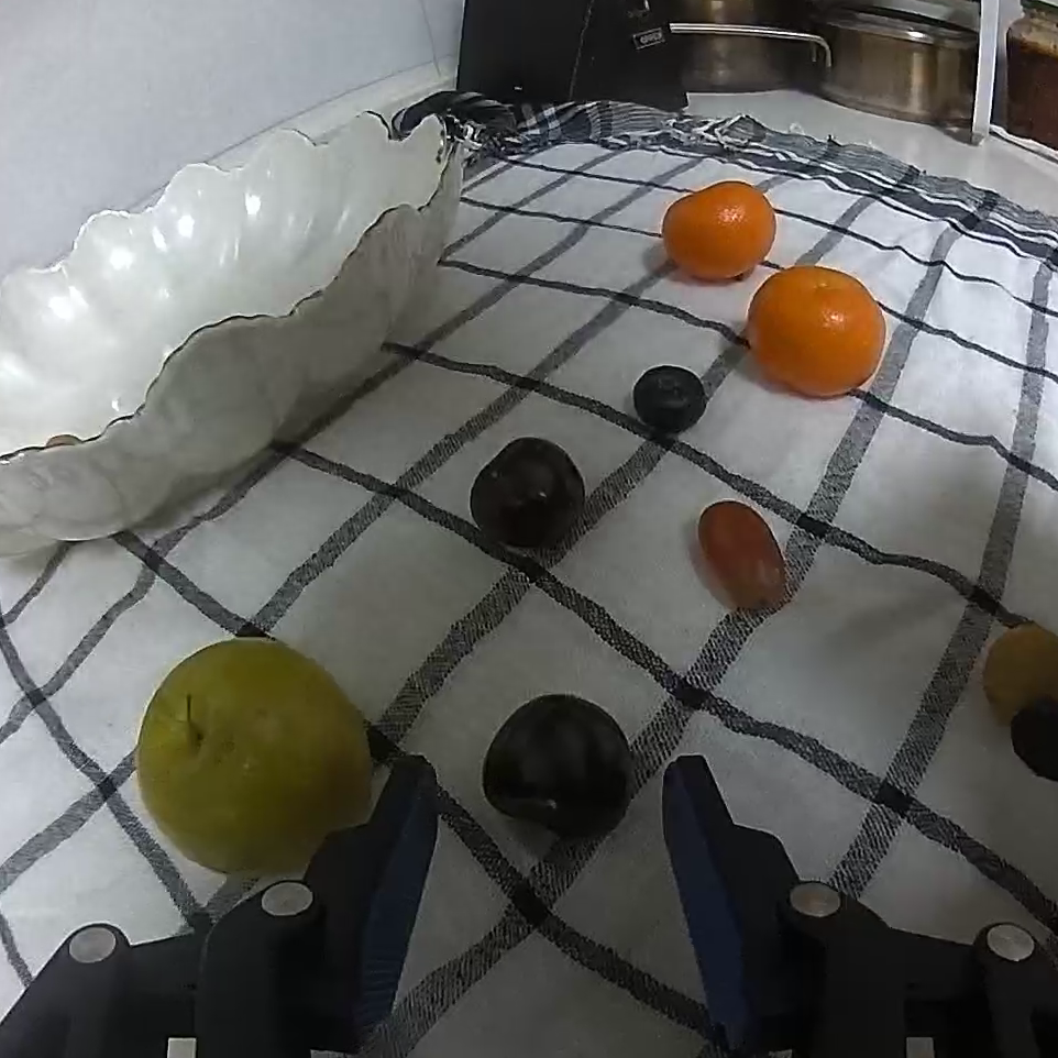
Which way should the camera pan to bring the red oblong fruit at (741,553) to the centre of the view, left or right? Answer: right
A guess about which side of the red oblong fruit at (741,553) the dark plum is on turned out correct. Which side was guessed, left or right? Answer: left
